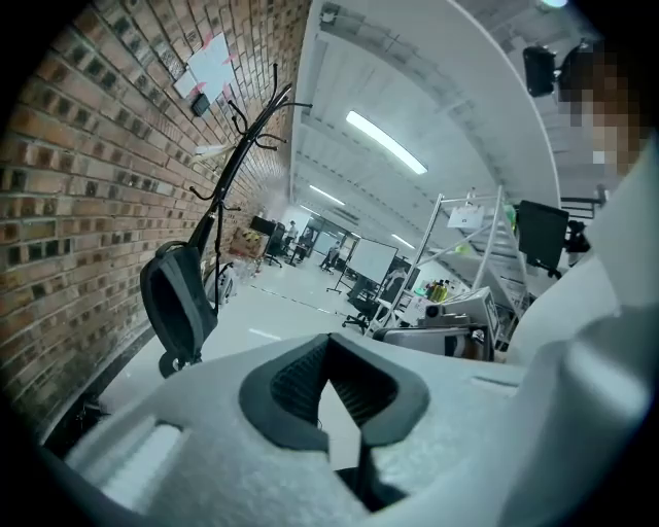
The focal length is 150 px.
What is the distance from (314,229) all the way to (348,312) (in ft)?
7.973

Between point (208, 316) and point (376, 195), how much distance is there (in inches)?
163.53

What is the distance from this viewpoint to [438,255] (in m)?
1.100

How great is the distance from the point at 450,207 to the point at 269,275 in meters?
4.016

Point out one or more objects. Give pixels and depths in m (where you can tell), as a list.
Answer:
- backpack (176, 300)
- rack (238, 154): 0.539 m

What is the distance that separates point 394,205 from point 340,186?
60.70 inches

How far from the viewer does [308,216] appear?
4.241m

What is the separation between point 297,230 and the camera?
432.8 cm

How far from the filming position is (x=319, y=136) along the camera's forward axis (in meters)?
2.452

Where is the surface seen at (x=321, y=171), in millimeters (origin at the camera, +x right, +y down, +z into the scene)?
(-193, -2317, 3627)

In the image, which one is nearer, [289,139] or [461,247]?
[461,247]

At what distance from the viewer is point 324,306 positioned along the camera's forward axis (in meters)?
2.979

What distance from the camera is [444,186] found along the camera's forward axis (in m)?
2.157

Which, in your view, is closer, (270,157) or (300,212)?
(270,157)

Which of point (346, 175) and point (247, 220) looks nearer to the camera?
point (247, 220)

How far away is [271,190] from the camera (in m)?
2.644

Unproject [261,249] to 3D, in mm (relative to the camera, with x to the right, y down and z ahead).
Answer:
(-974, -180, 2110)

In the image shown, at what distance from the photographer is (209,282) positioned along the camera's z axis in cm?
140.2
